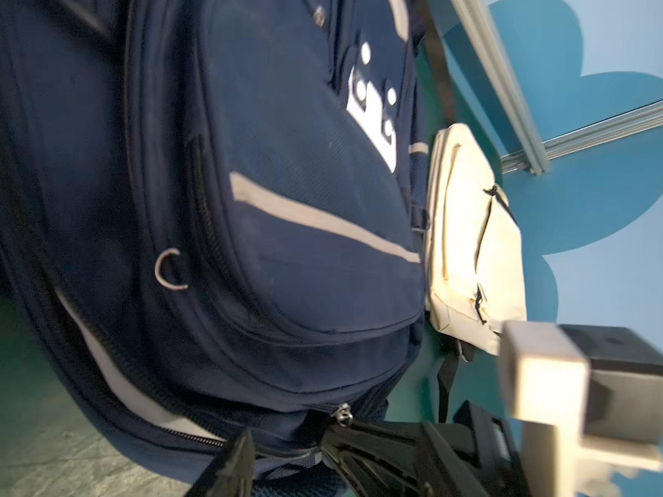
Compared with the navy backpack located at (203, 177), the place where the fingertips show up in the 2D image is lower.
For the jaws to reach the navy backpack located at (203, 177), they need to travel 4.9 cm to the left, 6.6 cm up and 4.1 cm forward.
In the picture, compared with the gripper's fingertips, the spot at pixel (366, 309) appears higher.
